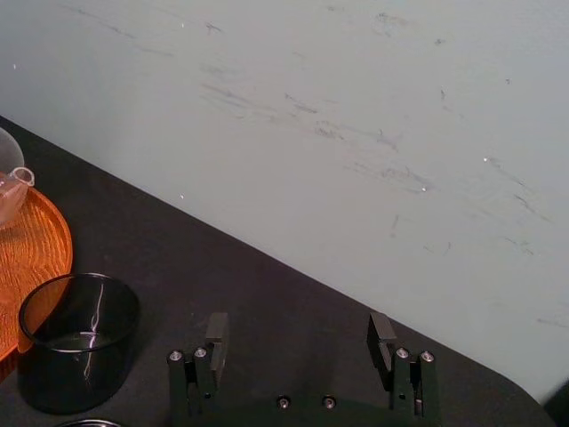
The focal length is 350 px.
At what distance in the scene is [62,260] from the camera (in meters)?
0.307

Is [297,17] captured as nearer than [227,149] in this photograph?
Yes

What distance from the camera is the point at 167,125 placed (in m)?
0.434

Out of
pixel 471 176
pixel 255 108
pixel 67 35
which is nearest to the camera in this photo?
pixel 471 176

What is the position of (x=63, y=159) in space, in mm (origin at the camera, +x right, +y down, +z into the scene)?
(-300, -80, 466)

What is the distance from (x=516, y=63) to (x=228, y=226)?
0.347m

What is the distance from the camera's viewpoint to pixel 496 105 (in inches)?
12.72

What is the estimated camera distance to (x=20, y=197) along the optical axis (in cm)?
27.8

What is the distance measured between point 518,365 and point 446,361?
91 millimetres

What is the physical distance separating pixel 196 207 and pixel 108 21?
9.59 inches

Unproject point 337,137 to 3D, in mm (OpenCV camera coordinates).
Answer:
(55, -88, 377)

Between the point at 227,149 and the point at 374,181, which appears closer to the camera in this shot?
the point at 374,181

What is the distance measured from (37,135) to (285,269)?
1.349 feet

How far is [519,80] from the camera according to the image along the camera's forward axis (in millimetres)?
311

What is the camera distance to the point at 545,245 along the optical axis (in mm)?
350

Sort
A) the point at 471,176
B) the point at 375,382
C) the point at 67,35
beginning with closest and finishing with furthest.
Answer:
the point at 375,382
the point at 471,176
the point at 67,35

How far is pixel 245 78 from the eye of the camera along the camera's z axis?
386mm

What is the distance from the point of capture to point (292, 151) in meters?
0.397

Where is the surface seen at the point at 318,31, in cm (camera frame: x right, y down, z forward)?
(3.2, -18.8, 34.8)

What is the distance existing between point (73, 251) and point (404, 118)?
1.139 feet

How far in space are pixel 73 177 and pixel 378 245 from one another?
38.5cm

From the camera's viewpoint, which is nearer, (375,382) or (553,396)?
(375,382)

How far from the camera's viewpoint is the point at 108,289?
0.244 metres
